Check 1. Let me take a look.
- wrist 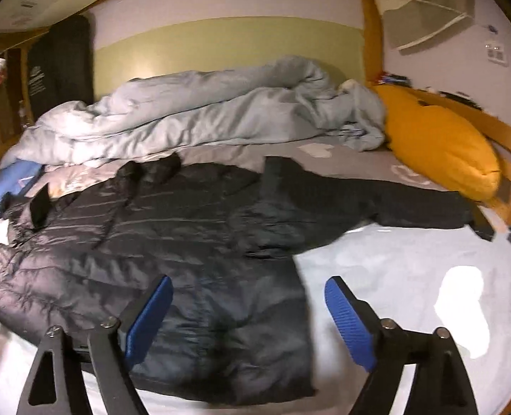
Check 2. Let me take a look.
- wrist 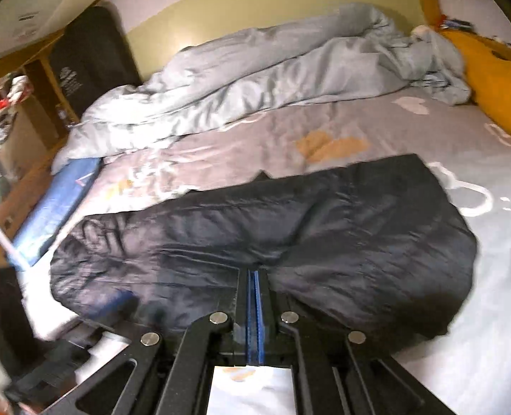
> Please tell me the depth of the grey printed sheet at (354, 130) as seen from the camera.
Roughly 398 millimeters
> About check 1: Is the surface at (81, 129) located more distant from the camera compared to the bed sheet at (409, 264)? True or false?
True
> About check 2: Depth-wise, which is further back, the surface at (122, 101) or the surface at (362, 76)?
The surface at (122, 101)
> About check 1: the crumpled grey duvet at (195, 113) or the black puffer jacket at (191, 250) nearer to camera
The black puffer jacket
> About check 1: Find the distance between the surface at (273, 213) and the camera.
Roughly 286 millimeters
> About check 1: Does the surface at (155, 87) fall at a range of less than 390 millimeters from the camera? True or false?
False
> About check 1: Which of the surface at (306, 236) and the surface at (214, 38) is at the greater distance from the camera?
The surface at (214, 38)
